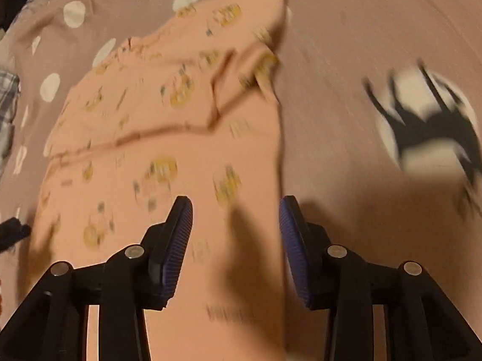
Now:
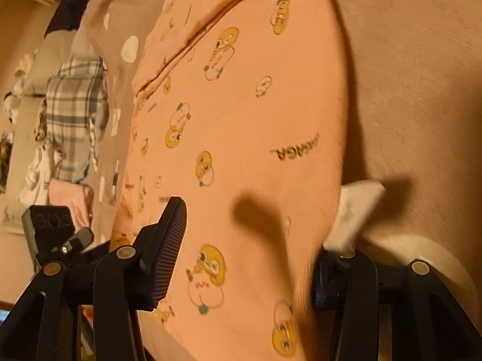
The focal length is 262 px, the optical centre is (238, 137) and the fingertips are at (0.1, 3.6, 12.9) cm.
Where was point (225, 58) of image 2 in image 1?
[159, 192]
